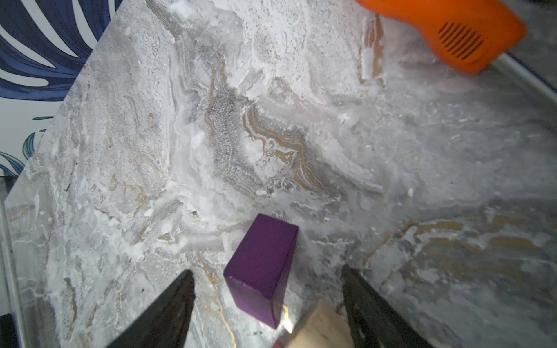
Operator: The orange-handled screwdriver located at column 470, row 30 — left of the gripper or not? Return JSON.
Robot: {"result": false}
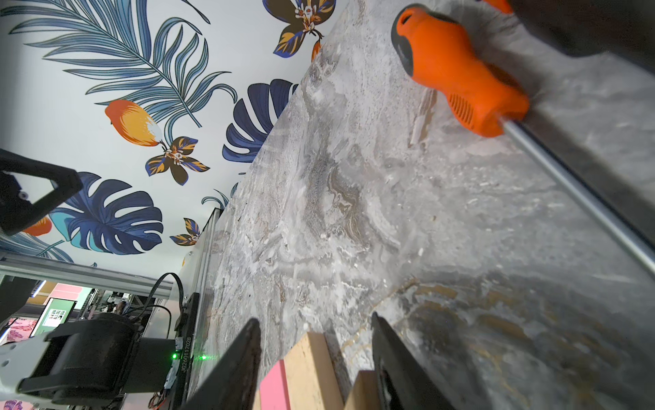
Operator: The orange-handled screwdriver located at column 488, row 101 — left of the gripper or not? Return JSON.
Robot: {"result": false}
